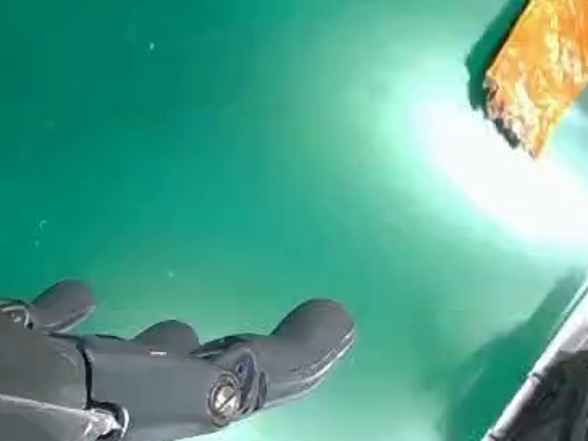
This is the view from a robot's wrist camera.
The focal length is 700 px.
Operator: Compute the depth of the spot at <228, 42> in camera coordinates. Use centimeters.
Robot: 25.9 cm
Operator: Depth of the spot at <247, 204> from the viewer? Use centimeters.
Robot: 31.8 cm
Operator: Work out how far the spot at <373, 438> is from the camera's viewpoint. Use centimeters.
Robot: 58.3 cm
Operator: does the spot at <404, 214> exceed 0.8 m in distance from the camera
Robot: no
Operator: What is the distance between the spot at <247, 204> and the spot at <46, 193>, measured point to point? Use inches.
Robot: 4.2 in
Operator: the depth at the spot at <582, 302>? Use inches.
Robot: 31.1 in
